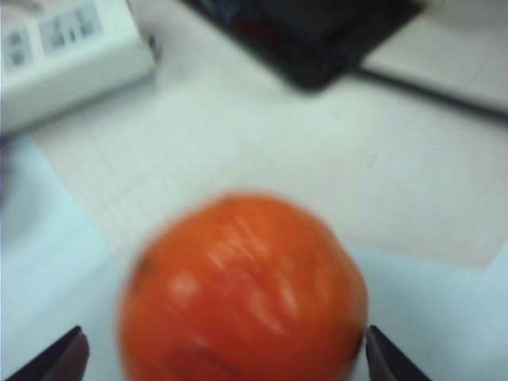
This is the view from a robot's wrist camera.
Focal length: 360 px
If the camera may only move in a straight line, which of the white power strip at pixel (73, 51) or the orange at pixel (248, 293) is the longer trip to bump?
the white power strip
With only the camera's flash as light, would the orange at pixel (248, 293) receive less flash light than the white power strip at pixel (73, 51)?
no
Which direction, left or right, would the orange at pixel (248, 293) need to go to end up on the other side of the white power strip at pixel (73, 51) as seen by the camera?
left
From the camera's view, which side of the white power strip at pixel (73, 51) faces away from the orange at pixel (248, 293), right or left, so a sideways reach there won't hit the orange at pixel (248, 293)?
left
